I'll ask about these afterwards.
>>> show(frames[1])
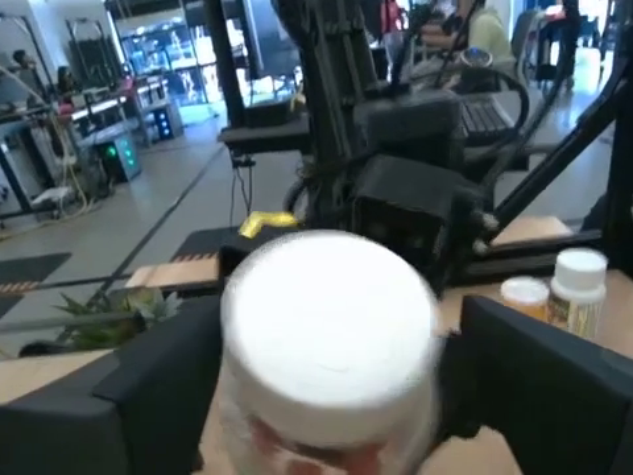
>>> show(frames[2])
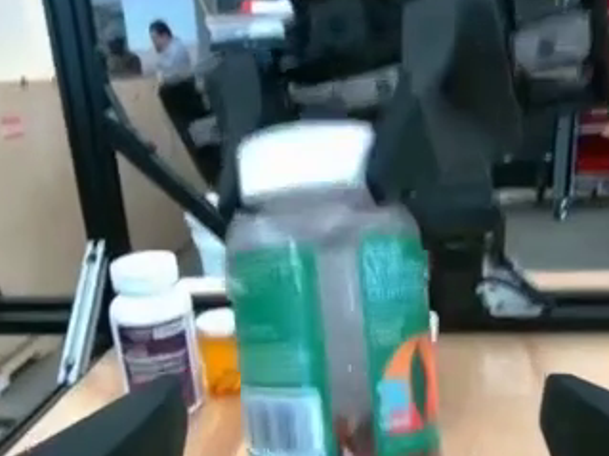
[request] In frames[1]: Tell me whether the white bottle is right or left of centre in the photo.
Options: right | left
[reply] right
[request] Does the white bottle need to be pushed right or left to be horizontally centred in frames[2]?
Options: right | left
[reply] right
